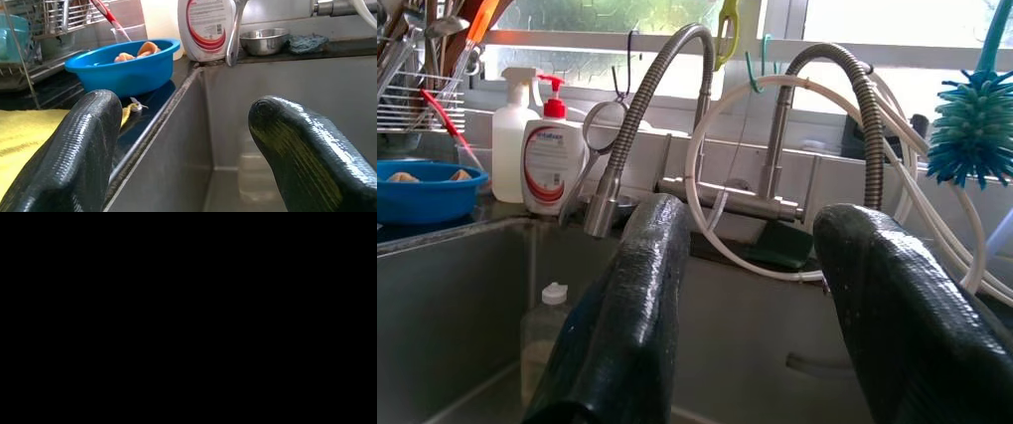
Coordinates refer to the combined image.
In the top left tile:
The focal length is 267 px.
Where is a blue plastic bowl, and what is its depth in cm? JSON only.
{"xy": [123, 64], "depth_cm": 31.2}
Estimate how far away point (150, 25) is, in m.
0.496
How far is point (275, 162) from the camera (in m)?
0.086
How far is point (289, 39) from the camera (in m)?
0.440
